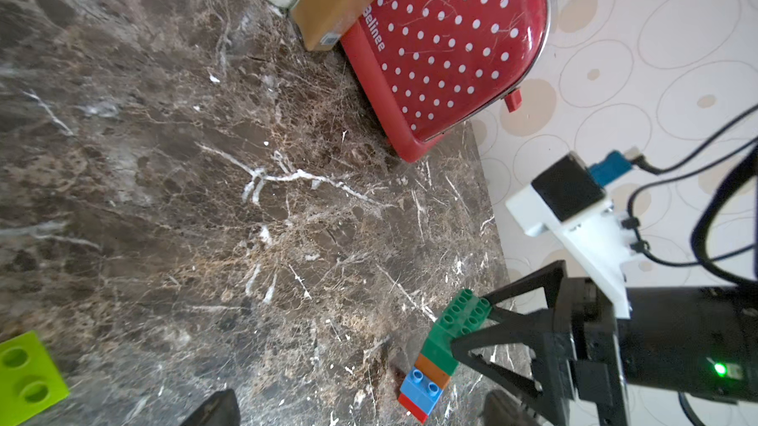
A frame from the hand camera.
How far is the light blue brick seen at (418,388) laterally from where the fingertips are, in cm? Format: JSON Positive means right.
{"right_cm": 5.9}

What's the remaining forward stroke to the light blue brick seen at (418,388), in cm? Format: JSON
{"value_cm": 12.2}

